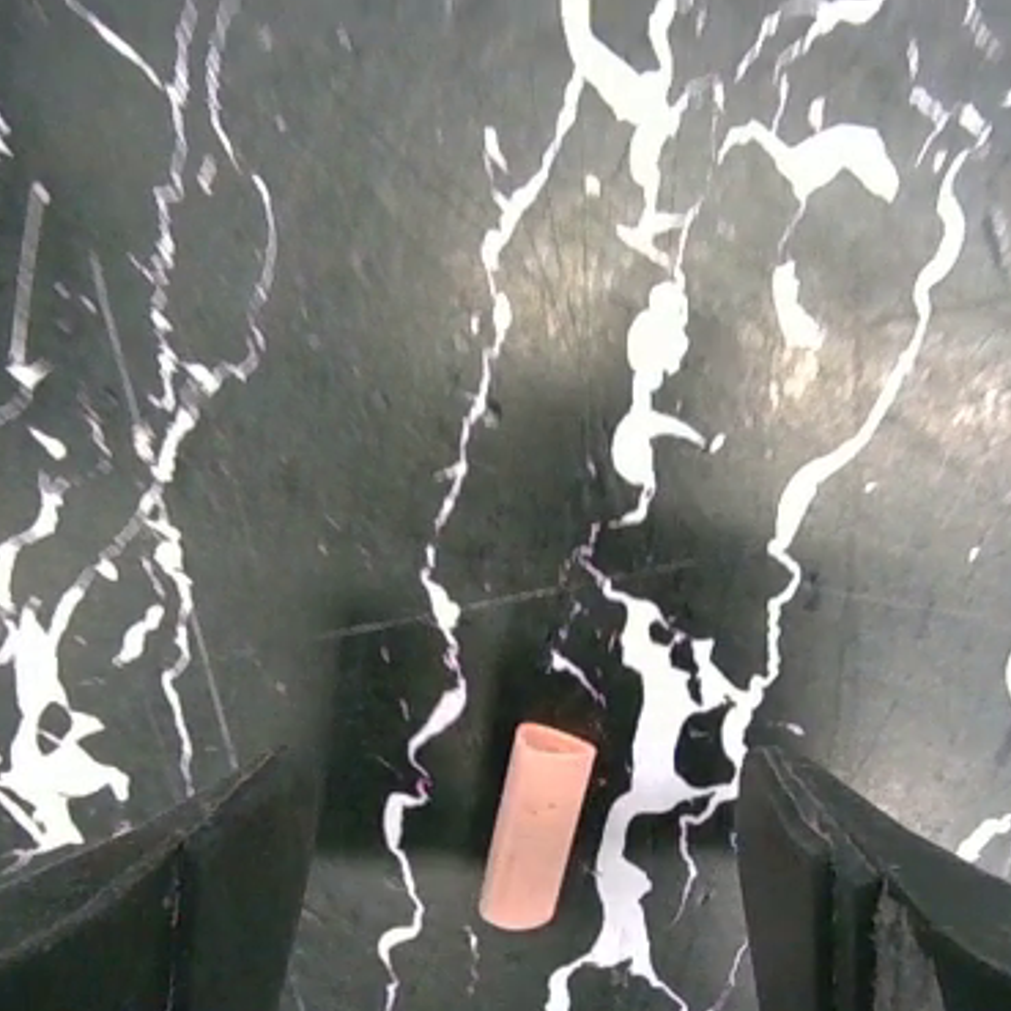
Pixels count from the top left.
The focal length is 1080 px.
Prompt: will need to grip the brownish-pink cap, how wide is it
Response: 0.013 metres

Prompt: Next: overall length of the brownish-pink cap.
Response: 0.033 metres

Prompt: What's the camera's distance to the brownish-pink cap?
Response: 0.168 metres

